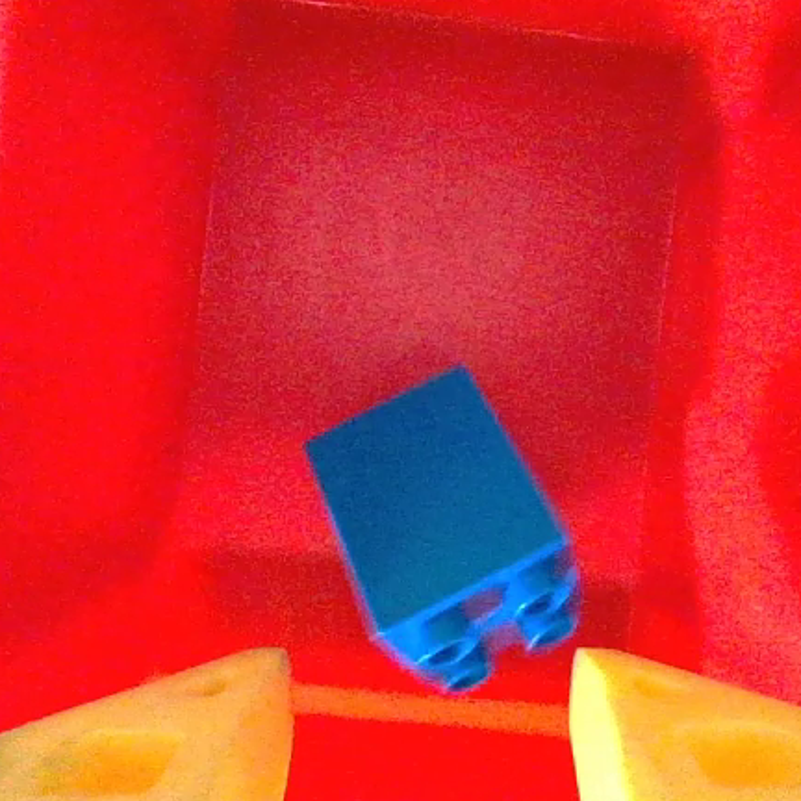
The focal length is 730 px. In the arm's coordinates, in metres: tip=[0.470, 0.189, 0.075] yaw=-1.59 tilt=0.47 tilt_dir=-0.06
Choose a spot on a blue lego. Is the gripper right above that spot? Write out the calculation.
Blue lego: pixel (455, 542)
Going straight down, the gripper lands at: (429, 641)
Offset right in the picture ~ 0.004 m
Offset up in the picture ~ 0.014 m
Picture right, in the arm's axes = (cos(yaw), sin(yaw)) = (cos(-1.59), sin(-1.59)) = (-0.019, -1.000)
Picture up, in the arm's axes = (-sin(yaw), cos(yaw)) = (1.000, -0.019)
Move = offset right * picture right + offset up * picture up = 0.004 * (-0.019, -1.000) + 0.014 * (1.000, -0.019) = (0.014, -0.004) m
Goal = tip + move = (0.470, 0.189) + (0.014, -0.004) = (0.484, 0.185) m
Distance to move = sqrt(0.014**2 + (-0.004)**2) = 0.015 m
Lined up (within 0.02 m)? 0.015 < 0.02, so yes
